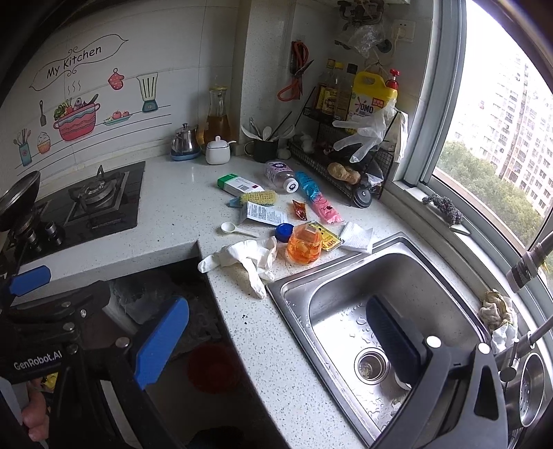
Q1. Give your best guess for how wide the orange container at (304, 243) is. Use centimetres.
A1. 6.2

Q2. Estimate the camera's range to the orange container at (304, 243). Use centimetres.
A2. 37.2

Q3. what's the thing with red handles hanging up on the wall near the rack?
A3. it's a pair of scissors.

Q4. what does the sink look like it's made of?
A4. shiny metal, likely stainless steel

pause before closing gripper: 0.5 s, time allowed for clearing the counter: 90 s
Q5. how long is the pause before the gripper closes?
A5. the pause is 0.5 s.

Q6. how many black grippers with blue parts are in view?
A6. there are two of them.

